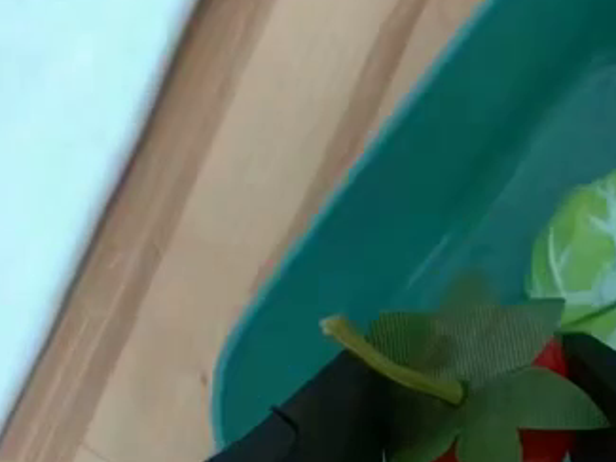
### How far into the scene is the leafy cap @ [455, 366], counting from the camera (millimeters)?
I'd estimate 86 millimeters.

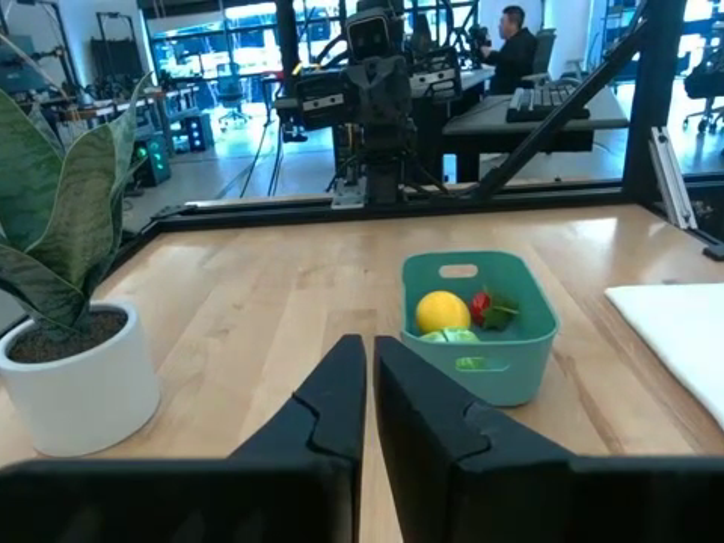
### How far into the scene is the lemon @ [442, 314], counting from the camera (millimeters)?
I'd estimate 393 millimeters.

